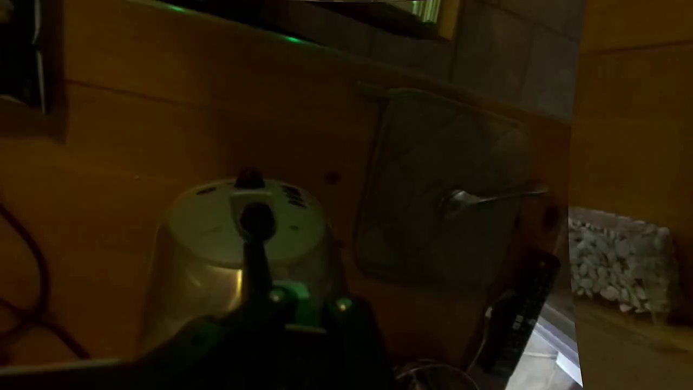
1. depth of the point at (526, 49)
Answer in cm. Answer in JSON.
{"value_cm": 103.3}
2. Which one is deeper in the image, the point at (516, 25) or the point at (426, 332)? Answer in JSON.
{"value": "point at (516, 25)"}
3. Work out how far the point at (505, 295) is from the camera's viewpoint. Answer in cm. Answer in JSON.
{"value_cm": 45.1}
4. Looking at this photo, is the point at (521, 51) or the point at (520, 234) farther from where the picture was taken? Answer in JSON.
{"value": "point at (521, 51)"}
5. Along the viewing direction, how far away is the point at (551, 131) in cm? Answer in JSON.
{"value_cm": 40.8}
